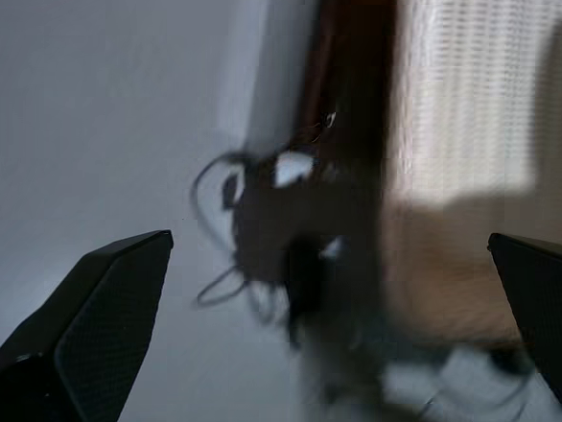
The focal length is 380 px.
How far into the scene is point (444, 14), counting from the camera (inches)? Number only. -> 10.6
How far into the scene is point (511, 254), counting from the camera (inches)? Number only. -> 3.8
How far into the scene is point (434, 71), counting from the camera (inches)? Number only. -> 10.8
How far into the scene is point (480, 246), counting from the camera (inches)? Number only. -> 11.6
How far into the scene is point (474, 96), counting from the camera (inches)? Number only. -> 11.0
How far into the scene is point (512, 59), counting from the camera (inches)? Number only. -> 11.0
